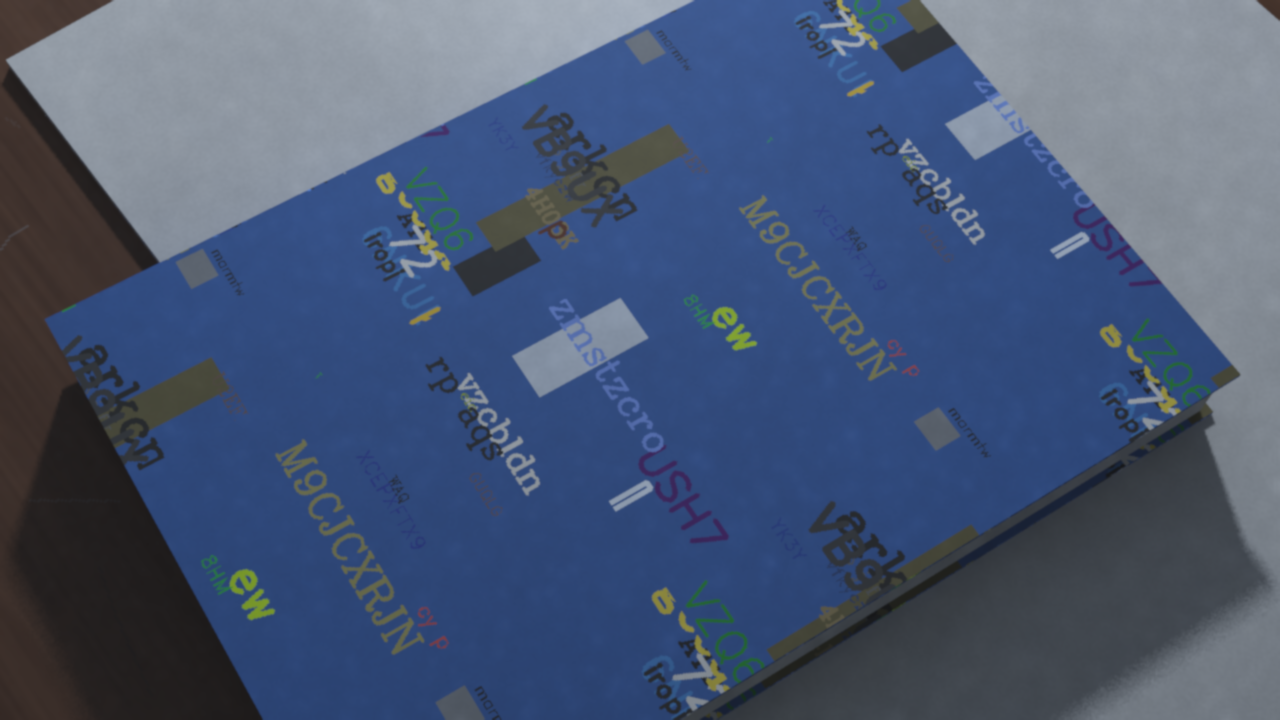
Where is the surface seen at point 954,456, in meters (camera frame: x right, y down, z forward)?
(0.055, 0.017, 0.317)

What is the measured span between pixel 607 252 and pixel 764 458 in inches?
1.95

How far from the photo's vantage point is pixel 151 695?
31.3 centimetres

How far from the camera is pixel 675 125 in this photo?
34.7 centimetres

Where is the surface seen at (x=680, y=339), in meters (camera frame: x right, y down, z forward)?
(0.007, -0.004, 0.326)

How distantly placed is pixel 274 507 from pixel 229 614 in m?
0.020

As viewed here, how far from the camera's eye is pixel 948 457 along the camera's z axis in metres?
0.317

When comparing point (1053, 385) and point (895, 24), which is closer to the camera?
point (1053, 385)

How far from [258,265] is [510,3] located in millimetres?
87

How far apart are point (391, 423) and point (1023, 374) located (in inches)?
4.45

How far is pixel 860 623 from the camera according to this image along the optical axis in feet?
1.047

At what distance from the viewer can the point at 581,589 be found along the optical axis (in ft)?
0.997

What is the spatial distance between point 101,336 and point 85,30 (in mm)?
84

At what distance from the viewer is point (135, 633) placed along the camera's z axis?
1.043 ft

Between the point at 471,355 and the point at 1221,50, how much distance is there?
0.573 ft

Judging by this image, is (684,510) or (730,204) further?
(730,204)

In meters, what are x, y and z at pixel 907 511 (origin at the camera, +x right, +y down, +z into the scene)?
(0.046, 0.026, 0.312)

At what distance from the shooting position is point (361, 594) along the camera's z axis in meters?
0.302

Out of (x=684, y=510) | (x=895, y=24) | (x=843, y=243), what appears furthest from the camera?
(x=895, y=24)

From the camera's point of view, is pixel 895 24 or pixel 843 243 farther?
pixel 895 24

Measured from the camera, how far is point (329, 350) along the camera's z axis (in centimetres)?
32.3

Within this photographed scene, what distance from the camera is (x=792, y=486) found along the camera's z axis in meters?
0.313

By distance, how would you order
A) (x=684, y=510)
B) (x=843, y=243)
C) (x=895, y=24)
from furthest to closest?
(x=895, y=24) > (x=843, y=243) > (x=684, y=510)
